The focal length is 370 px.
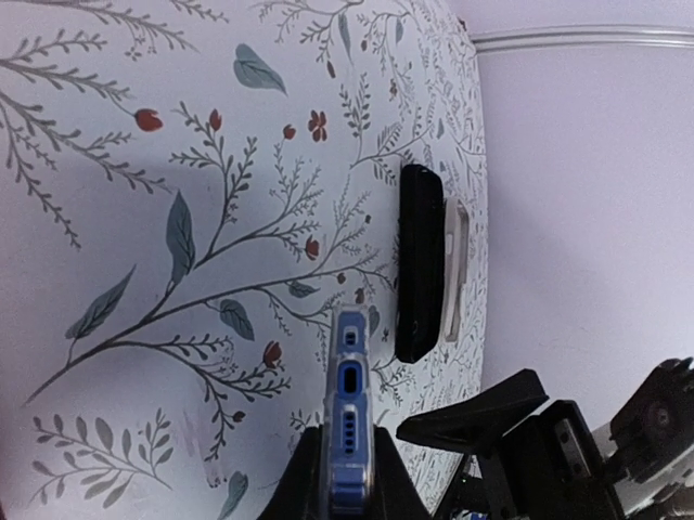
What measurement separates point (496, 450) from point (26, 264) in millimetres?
235

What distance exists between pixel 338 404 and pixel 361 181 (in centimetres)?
15.6

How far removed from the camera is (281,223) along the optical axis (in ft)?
0.509

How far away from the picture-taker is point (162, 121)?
10.2cm

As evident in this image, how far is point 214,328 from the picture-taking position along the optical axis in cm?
12.5

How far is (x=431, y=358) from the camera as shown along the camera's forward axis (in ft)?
1.141

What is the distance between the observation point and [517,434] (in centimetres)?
18.4

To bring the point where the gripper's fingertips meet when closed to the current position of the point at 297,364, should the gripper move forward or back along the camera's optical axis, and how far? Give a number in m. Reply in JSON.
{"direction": "forward", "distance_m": 0.073}

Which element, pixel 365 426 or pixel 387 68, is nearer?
pixel 365 426

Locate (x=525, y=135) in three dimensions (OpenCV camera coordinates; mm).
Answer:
(324, -212, 582)

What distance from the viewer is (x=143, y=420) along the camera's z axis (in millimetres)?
98

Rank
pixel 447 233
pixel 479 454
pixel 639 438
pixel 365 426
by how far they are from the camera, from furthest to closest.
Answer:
1. pixel 447 233
2. pixel 479 454
3. pixel 639 438
4. pixel 365 426

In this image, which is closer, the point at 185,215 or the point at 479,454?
the point at 185,215

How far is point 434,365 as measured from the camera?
35.8cm

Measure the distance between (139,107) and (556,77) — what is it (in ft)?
2.239

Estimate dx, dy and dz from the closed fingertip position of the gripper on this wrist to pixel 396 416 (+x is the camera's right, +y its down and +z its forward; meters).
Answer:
(0.043, 0.079, 0.185)

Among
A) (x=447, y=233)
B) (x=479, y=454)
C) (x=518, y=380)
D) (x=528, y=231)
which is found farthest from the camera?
(x=528, y=231)

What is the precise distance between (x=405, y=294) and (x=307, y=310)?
111 millimetres

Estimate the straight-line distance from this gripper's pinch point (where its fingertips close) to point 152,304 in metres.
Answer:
0.070

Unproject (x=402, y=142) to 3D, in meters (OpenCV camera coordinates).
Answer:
(0.044, -0.084, 0.266)

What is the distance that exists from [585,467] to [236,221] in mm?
204

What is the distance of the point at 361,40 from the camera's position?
20.9cm

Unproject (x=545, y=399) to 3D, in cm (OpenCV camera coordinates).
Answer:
(10.7, 7.6, 16.6)

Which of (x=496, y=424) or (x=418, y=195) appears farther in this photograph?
(x=418, y=195)

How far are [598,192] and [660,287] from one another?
212mm

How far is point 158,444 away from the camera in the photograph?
0.336 ft

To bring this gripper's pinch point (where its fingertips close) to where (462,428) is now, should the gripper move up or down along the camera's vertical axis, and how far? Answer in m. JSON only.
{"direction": "down", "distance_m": 0.041}
